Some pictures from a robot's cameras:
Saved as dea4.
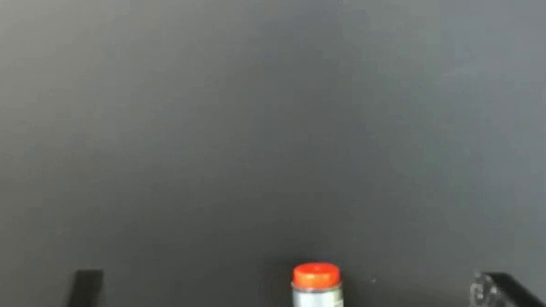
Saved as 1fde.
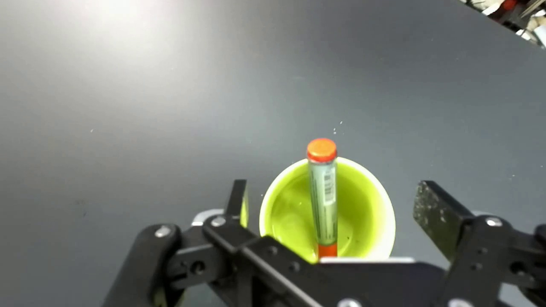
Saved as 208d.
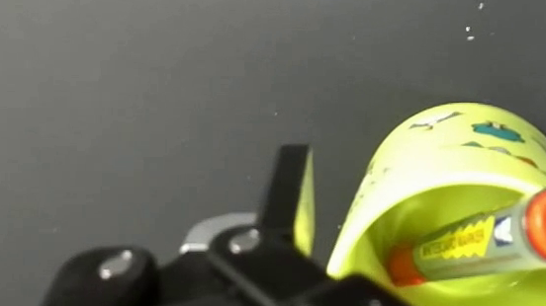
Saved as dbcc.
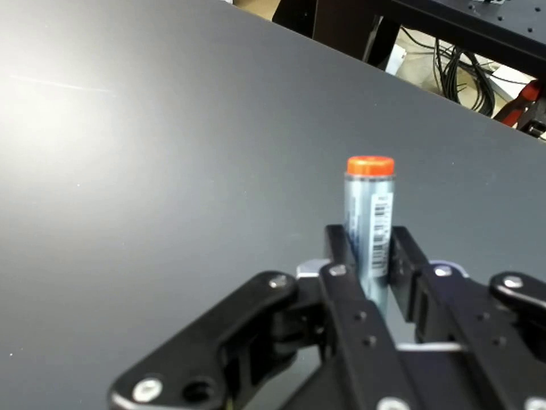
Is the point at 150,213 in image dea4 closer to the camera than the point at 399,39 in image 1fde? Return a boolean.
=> True
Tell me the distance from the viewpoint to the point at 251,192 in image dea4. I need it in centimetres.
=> 27.3
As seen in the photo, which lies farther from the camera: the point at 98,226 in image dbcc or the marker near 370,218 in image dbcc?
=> point at 98,226 in image dbcc
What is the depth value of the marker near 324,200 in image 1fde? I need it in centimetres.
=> 20.4
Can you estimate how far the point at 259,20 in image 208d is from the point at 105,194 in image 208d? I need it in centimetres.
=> 10.5
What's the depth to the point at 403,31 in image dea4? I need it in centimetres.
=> 27.0
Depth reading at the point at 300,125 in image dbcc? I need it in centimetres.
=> 36.6
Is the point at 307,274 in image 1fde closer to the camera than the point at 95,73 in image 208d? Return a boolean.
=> True
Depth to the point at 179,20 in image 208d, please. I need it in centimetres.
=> 30.1
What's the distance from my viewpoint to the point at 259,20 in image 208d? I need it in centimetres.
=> 29.3
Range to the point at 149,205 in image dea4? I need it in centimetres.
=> 27.1
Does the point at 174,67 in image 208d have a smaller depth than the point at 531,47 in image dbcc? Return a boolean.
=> True
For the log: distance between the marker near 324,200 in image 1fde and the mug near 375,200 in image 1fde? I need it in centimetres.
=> 3.5
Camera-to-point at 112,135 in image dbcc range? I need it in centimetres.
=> 36.3
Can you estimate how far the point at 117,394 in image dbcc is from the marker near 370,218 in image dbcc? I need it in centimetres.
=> 10.5
